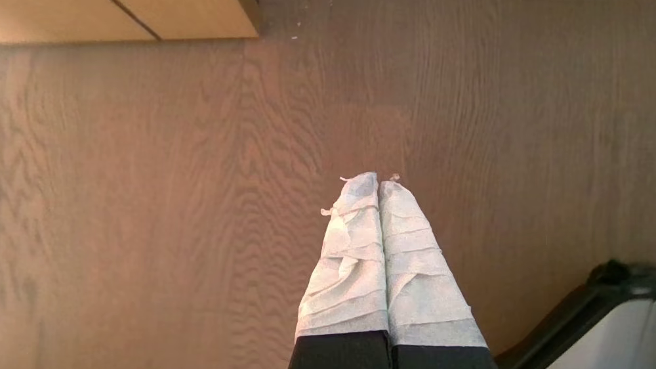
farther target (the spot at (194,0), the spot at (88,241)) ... the spot at (88,241)
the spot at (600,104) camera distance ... 649 millimeters
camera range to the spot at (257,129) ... 689 millimeters
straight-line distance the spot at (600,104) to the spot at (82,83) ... 824 millimeters
